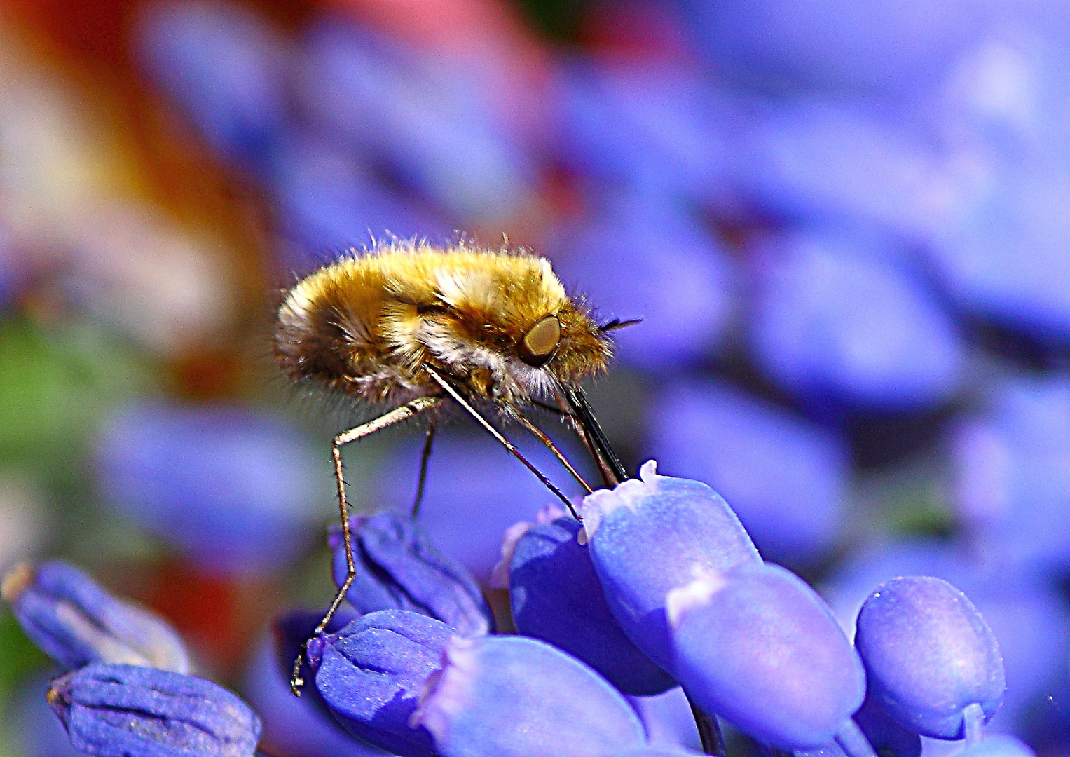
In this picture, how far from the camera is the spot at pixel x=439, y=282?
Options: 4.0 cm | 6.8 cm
6.8 cm
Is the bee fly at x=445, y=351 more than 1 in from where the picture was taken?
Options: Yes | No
Yes
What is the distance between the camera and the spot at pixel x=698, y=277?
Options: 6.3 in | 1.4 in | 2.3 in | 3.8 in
3.8 in
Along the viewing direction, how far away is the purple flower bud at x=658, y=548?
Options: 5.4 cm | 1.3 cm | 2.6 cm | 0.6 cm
5.4 cm
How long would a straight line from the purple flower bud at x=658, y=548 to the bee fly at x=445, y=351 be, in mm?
16 mm
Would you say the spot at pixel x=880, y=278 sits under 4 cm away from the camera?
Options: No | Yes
No
